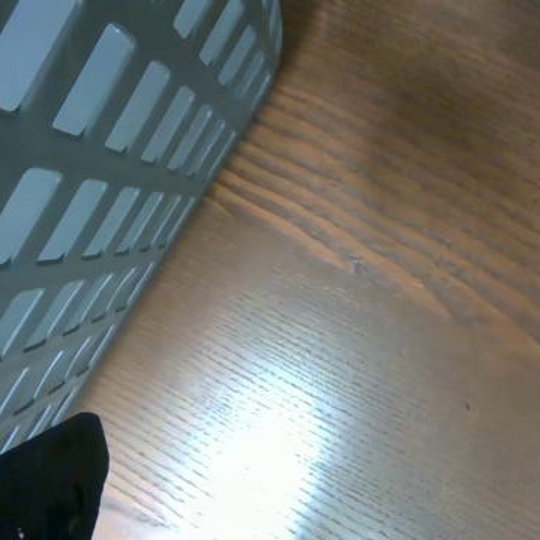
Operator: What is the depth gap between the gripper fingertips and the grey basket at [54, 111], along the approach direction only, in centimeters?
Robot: 3.4 cm.
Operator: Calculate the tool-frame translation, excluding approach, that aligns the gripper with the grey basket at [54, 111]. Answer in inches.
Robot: Left 2.3 in and up 2.3 in.
